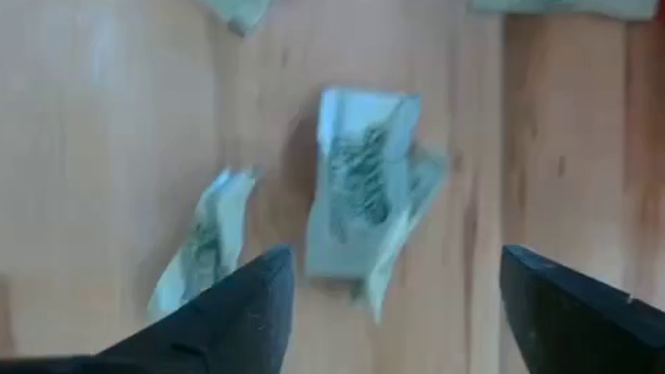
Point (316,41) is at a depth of 15.0 cm.
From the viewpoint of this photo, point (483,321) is 15.1 cm away.
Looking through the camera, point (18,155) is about 15.1 cm away.
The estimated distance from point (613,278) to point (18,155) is 20.6 cm.
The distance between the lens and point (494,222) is 15.0 cm.
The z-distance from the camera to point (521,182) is 15.0 cm.
